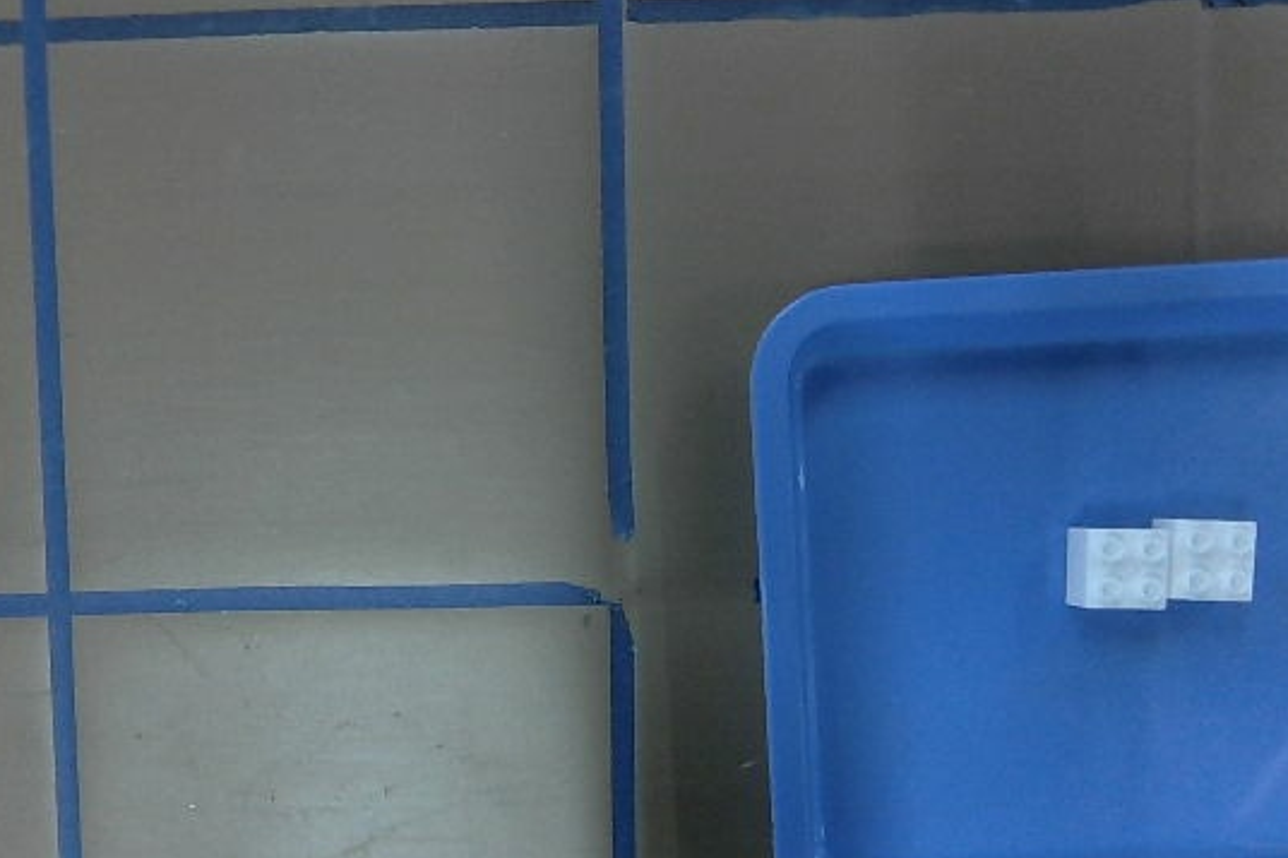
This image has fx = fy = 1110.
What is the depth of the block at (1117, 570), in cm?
44.4
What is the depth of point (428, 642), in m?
0.476
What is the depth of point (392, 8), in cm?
46.2
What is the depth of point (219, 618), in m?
0.479
